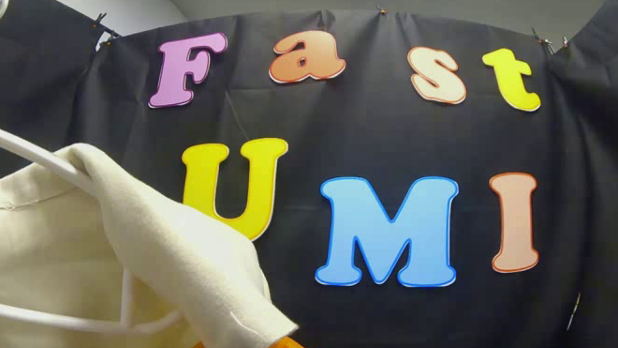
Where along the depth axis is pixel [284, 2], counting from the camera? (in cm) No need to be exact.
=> Depth: 216cm.
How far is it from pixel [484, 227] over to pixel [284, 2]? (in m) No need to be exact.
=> About 2.39m apart.
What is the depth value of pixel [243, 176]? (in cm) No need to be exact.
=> Roughly 76cm from the viewpoint.
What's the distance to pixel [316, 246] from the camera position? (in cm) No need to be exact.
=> About 69cm.
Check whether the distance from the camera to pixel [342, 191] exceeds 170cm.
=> no
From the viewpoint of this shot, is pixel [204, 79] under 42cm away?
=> no
